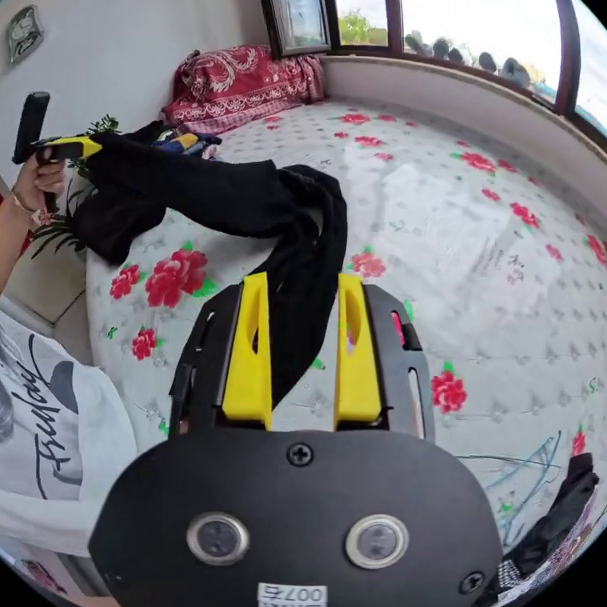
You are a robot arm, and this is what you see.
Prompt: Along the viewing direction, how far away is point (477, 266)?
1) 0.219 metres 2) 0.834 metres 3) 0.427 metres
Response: 3

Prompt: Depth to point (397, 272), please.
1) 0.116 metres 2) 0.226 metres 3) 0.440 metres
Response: 3

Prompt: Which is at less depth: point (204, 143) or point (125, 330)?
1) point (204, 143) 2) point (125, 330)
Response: 2

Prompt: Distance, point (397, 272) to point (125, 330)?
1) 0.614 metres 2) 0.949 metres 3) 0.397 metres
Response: 1

